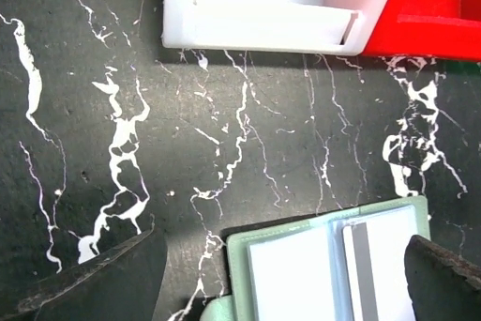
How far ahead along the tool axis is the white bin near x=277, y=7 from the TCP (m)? 0.130 m
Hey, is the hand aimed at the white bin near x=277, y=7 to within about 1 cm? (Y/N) N
